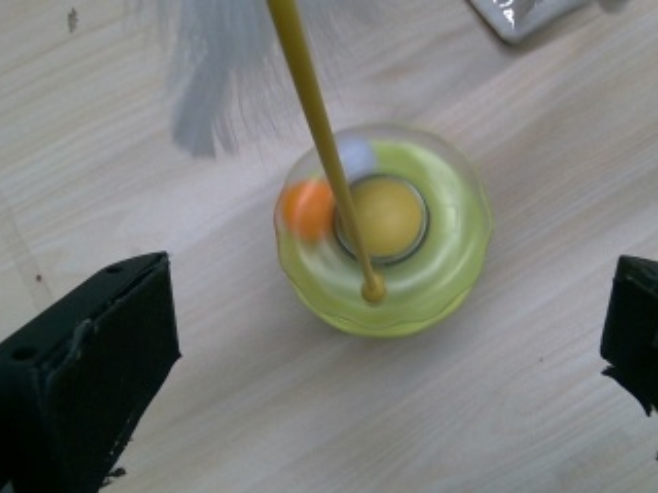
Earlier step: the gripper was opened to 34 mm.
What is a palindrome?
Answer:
A palindrome is a word or phrase that reads the same forwards and backwards.
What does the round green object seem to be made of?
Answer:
It seems to be made of plastic, with a clear cover.
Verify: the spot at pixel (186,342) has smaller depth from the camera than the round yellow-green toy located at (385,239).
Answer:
No
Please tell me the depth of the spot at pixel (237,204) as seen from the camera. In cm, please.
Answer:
Approx. 24.0 cm
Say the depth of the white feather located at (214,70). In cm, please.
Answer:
Approx. 25.6 cm
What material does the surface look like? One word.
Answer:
Wood
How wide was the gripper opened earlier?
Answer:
The gripper was opened to 34 mm.
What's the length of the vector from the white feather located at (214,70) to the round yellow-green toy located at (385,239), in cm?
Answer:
Approx. 15.6 cm
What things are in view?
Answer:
There is a round green toy-like object, a yellow stick, pale feathery material, a shiny silvery item at the top edge, and black gripper fingers.
